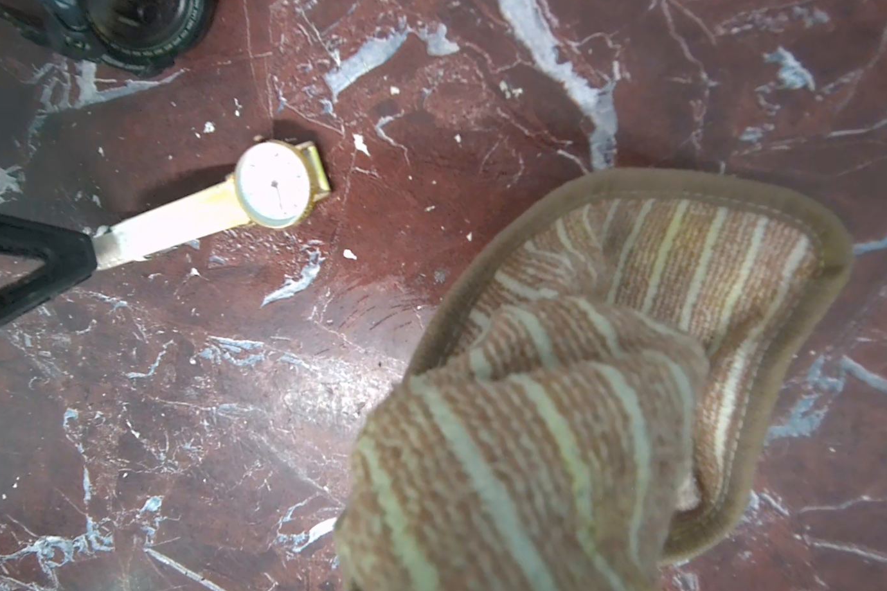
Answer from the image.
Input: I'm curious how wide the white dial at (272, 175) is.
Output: For the white dial at (272, 175), the width is 1.1 in.
